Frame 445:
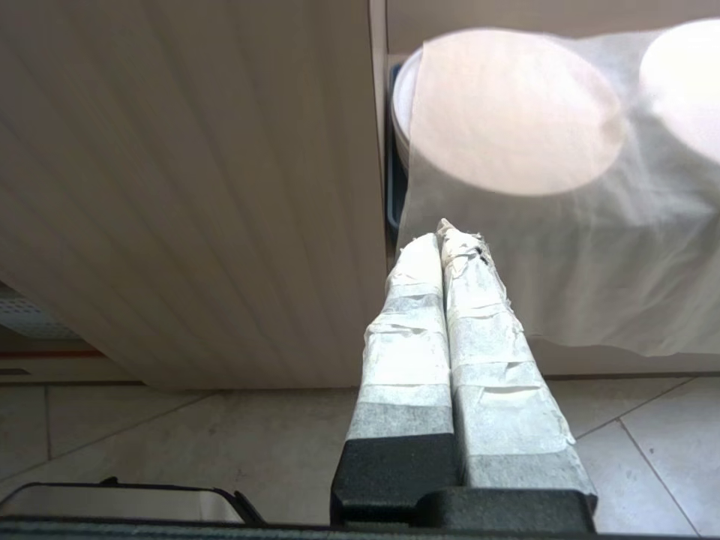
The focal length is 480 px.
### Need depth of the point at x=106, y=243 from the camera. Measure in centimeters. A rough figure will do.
Around 46 centimetres.

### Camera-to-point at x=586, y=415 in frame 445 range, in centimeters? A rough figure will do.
Looks like 78 centimetres.

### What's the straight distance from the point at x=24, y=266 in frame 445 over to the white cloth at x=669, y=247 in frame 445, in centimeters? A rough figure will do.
About 65 centimetres, straight-line.

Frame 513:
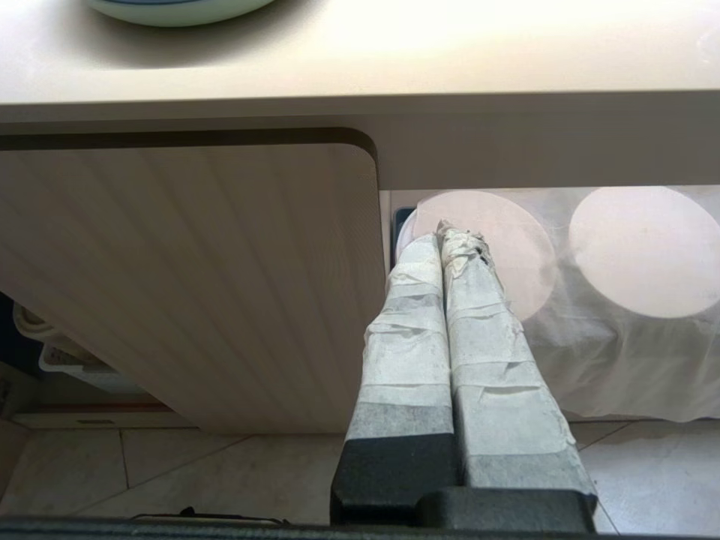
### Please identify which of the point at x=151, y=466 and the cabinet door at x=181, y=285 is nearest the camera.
The cabinet door at x=181, y=285 is closest.

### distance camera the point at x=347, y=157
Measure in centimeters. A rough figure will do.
I'd say 33 centimetres.

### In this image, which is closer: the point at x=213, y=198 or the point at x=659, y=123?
The point at x=659, y=123 is nearer.

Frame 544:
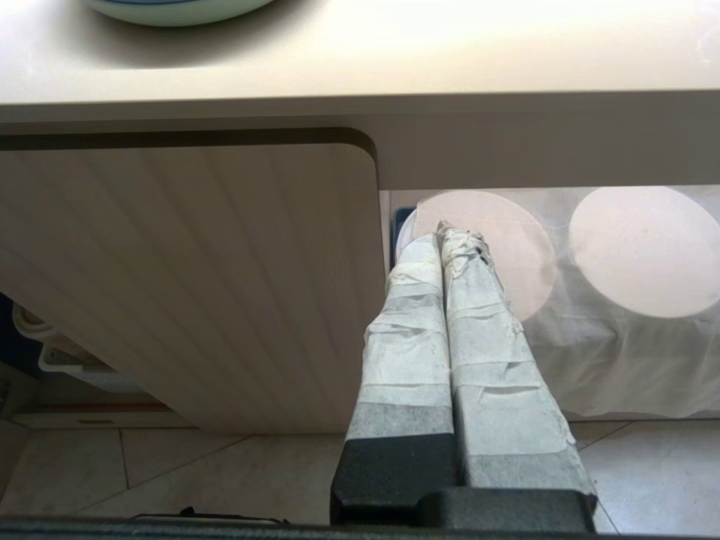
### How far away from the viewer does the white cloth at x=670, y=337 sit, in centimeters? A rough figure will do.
65 centimetres from the camera.

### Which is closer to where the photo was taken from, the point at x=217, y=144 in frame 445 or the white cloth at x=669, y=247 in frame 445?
The point at x=217, y=144 in frame 445, by the look of it.

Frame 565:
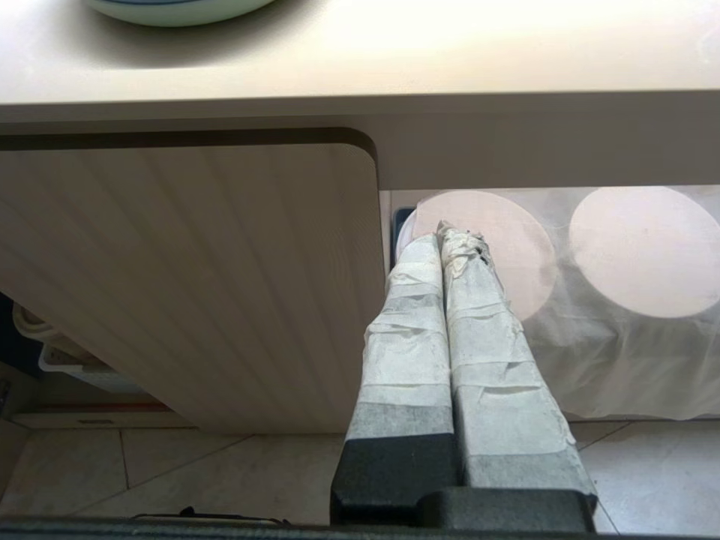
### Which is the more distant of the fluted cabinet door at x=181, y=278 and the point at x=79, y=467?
Probably the point at x=79, y=467.

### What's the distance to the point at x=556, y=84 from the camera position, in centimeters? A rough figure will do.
28 centimetres.

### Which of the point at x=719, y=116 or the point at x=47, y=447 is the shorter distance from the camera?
The nearer one is the point at x=719, y=116.

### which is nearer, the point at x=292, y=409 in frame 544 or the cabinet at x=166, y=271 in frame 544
The cabinet at x=166, y=271 in frame 544 is the nearer one.

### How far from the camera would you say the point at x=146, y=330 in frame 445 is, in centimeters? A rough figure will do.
About 64 centimetres.

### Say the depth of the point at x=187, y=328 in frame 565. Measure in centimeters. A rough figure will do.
Roughly 59 centimetres.

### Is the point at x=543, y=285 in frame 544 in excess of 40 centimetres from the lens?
yes

